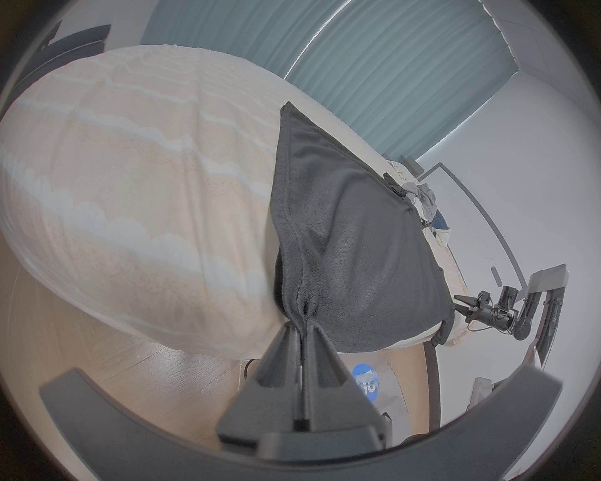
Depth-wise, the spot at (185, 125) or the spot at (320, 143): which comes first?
spot at (185, 125)
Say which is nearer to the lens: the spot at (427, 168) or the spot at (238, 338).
spot at (238, 338)
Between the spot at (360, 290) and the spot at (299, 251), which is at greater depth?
spot at (360, 290)
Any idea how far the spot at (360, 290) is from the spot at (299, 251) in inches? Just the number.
3
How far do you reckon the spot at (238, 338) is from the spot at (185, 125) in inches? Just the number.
7
